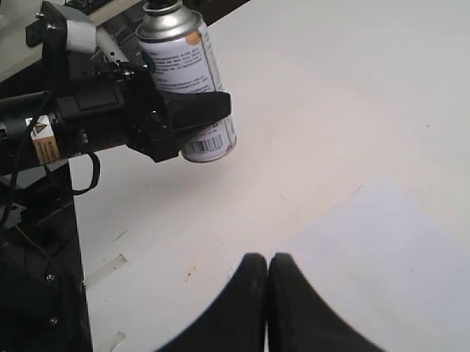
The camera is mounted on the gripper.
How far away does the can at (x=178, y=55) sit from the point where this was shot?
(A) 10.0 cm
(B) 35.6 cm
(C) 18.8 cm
(B)
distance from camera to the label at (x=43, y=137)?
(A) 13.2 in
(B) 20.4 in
(A)
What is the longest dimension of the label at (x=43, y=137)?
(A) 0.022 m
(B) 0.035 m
(B)
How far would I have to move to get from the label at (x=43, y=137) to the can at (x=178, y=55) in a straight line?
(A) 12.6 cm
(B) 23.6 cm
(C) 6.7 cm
(A)
